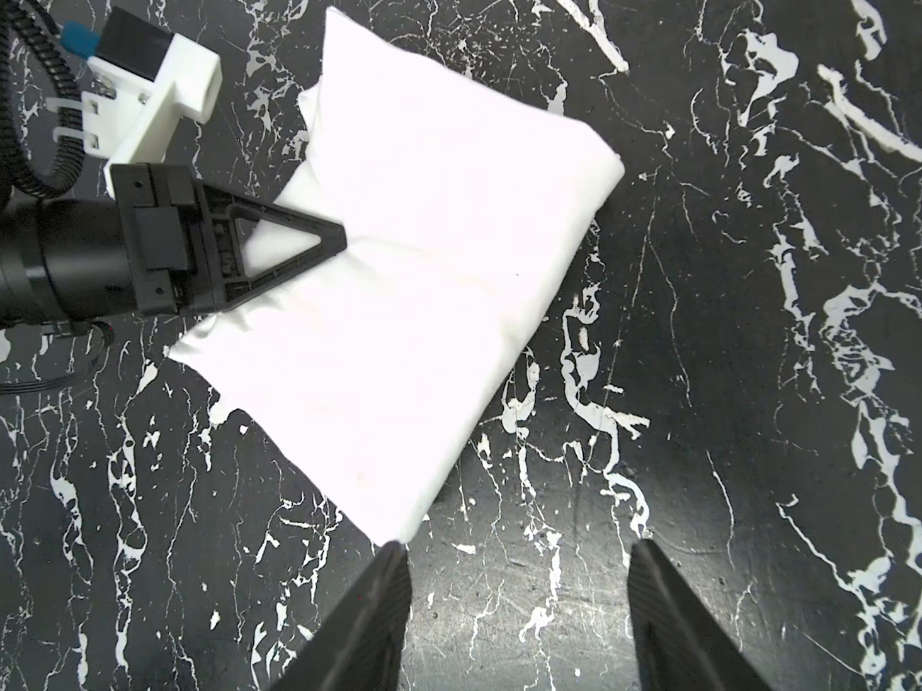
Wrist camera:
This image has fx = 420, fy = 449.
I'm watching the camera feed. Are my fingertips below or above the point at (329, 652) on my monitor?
In the photo, the fingertips are above the point at (329, 652).
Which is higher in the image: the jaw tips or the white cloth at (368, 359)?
The white cloth at (368, 359) is higher in the image.
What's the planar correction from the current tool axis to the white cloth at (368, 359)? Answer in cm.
Go 9.5 centimetres to the left and 4.9 centimetres down.
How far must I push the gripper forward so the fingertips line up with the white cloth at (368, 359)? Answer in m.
Roughly 0.159 metres.
